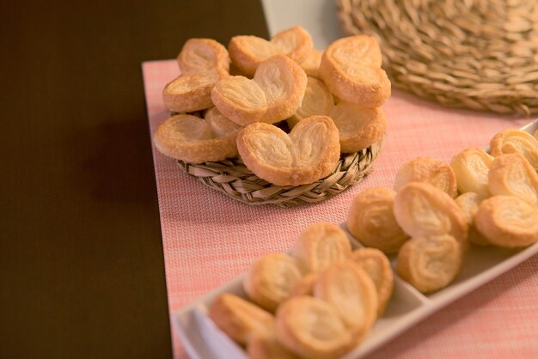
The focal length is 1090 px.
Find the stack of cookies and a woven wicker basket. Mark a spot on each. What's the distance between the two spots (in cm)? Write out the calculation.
Stack of cookies: pixel (276, 104), depth: about 71.0 cm
Woven wicker basket: pixel (281, 195), depth: about 70.6 cm
Gap across the image: about 5.9 cm
Depth gap = 71.0 - 70.6 = 0.4 cm
Total distance = sqrt(gap across the image^2 + depth gap^2) = sqrt(5.9^2 + 0.4^2) = 5.9 cm
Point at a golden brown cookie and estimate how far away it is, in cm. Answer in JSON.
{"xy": [290, 151], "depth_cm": 69.7}
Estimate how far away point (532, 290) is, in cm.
67.0
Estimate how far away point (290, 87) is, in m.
0.720
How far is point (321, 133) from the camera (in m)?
0.699
